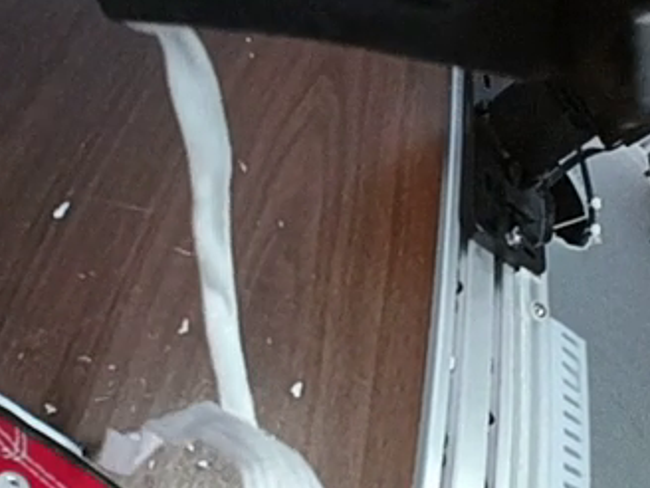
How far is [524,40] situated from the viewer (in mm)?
101

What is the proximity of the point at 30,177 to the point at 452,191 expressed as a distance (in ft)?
0.833

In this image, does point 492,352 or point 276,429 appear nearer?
point 276,429

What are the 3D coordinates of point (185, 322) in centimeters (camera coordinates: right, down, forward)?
(-5.3, 3.0, 25.1)

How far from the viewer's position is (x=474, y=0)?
96mm

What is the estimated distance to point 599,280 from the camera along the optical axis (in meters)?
0.466

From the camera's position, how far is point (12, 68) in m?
0.251

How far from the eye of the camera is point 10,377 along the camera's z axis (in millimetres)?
199

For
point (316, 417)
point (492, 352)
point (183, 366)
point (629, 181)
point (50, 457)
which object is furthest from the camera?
point (629, 181)

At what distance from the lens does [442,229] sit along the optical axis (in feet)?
1.245

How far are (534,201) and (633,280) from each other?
0.146m

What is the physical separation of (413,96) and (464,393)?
200mm

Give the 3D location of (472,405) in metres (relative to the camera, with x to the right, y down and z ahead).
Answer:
(0.075, 0.081, 0.325)

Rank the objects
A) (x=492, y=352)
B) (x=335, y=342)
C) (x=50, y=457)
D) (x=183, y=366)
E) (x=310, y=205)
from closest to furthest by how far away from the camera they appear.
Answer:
(x=50, y=457) → (x=183, y=366) → (x=335, y=342) → (x=310, y=205) → (x=492, y=352)

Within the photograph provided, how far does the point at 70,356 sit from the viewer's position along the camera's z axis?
216mm

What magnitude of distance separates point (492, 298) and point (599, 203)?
192 millimetres

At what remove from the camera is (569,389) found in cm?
38.0

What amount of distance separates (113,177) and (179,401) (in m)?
0.094

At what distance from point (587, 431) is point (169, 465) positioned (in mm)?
266

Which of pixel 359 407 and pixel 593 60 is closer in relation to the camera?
pixel 593 60

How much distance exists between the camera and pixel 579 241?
469mm

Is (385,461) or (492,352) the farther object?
(492,352)

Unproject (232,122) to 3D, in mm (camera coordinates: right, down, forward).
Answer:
(-44, -59, 316)
